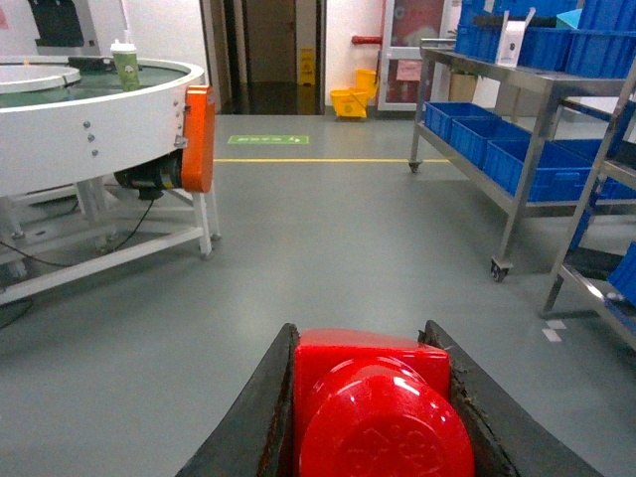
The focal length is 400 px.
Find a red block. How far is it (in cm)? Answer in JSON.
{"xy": [374, 414], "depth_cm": 6.2}
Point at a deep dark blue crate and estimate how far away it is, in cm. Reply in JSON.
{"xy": [561, 174], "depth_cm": 168.1}
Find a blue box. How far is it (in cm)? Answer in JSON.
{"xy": [471, 134], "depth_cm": 218.3}
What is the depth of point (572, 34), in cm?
173.9
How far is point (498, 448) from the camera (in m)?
0.063
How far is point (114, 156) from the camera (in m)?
1.350
